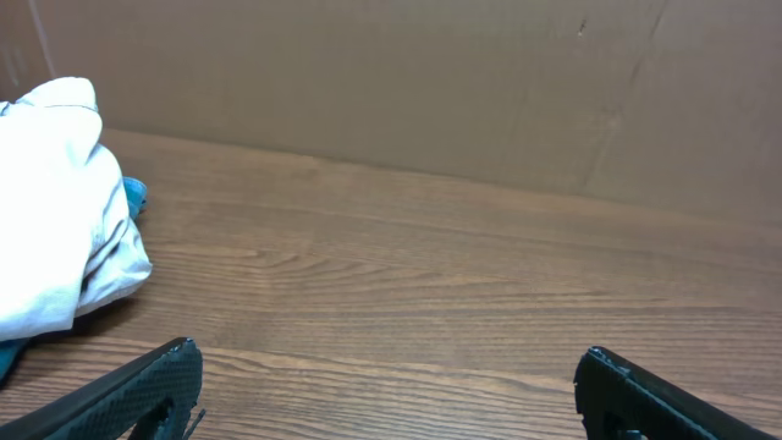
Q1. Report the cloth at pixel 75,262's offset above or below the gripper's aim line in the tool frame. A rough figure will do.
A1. 56 mm down

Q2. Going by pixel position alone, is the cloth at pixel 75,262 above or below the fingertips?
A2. above

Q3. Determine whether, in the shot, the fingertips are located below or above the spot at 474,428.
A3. above

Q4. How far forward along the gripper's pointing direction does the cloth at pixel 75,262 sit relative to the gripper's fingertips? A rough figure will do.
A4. 134 mm

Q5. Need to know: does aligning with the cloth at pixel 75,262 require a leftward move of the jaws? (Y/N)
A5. Y

